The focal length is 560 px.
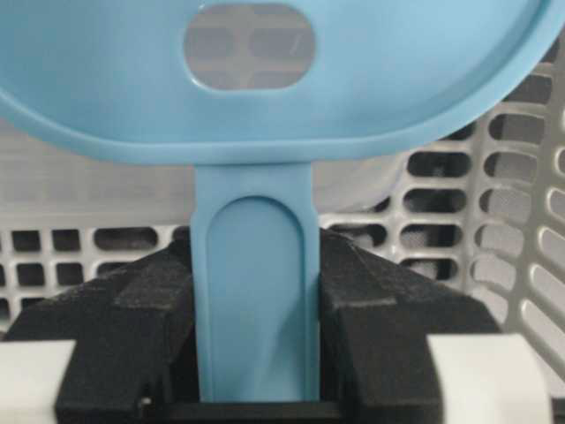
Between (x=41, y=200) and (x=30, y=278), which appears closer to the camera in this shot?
(x=41, y=200)

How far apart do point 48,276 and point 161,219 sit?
102mm

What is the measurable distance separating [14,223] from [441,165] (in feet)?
0.49

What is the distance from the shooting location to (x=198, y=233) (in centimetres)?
11.5

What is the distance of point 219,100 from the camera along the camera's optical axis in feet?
0.42

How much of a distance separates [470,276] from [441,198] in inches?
1.30

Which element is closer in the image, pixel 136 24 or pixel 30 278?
pixel 136 24

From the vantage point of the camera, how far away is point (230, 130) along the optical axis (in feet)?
0.41

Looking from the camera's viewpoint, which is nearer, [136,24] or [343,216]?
[136,24]

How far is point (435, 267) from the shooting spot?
22.3 centimetres

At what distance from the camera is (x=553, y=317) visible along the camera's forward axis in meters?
0.19

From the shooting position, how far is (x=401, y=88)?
124 mm

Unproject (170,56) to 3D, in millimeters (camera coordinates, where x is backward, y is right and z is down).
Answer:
(-126, -23, -34)

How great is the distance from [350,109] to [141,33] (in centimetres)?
5.0

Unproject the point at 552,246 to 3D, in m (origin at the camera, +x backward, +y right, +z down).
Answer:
(-0.213, 0.107, 0.014)

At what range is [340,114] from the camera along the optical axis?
0.413ft

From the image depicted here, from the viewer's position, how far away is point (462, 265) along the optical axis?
217 mm

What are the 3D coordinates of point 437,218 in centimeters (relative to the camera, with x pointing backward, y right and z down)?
(-21.1, 6.2, 0.4)

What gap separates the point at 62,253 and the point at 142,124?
0.333 feet

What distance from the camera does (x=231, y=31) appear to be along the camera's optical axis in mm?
114

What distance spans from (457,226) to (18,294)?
166mm
